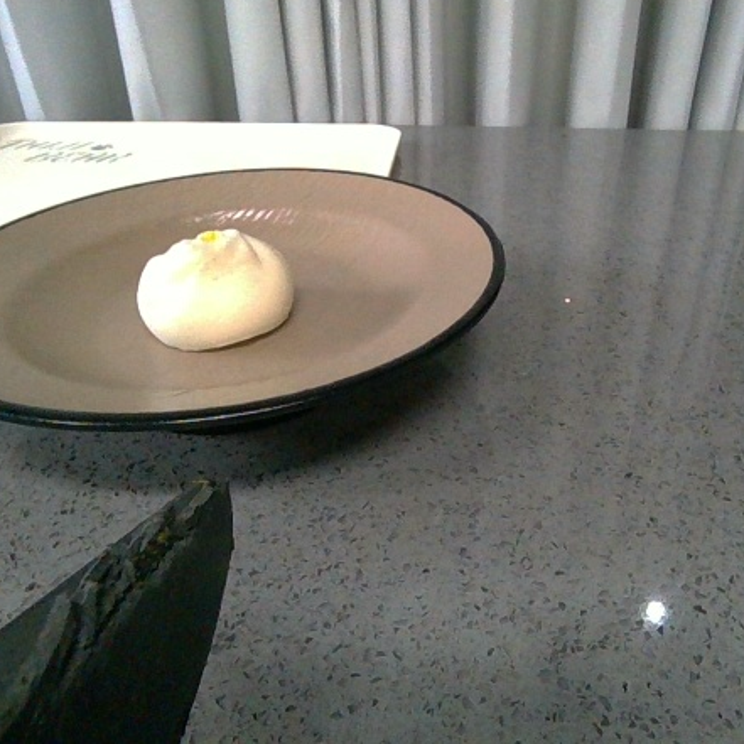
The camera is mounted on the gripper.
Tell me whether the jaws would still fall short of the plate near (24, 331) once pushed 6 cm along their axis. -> yes
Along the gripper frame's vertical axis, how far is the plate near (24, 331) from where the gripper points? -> 4.9 cm down
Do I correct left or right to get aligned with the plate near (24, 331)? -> left
